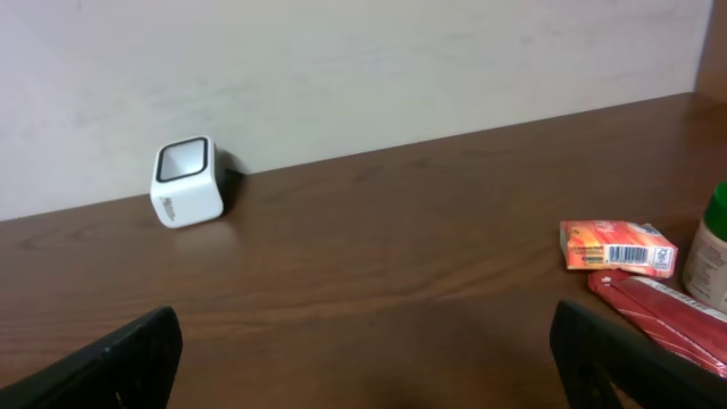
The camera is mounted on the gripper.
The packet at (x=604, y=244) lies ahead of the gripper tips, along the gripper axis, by 178 millimeters.
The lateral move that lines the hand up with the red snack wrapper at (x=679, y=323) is 208 millimeters right.
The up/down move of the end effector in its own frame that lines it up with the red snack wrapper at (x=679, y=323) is 99 millimeters down.
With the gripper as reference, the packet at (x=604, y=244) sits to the right.
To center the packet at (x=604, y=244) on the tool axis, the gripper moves 192 millimeters right and 79 millimeters down.
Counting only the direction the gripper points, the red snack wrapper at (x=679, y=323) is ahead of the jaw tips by 114 millimeters.
